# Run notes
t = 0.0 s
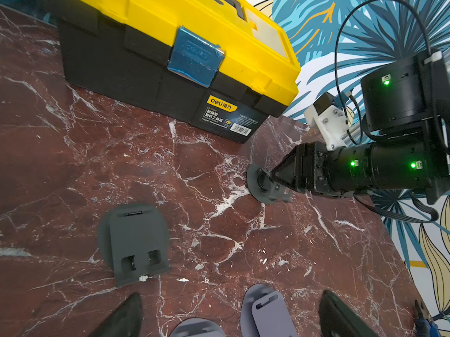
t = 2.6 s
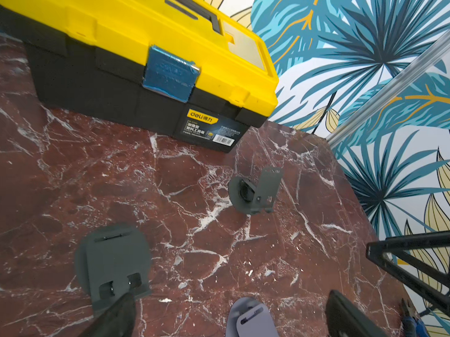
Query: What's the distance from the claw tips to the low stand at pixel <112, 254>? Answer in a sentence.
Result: From the fingertips, the distance to the low stand at pixel <112, 254> comes to 20.8 centimetres.
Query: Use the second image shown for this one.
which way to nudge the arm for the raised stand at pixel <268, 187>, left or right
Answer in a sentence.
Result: Relative to the gripper, the raised stand at pixel <268, 187> is on the right.
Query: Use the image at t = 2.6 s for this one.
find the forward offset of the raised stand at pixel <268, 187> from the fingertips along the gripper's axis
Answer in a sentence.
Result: Along where the gripper points, the separation between its tips and the raised stand at pixel <268, 187> is 27.5 centimetres.
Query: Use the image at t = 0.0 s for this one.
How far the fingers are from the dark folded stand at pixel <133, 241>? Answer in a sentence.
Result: The gap from the gripper tips to the dark folded stand at pixel <133, 241> is around 18.9 centimetres.
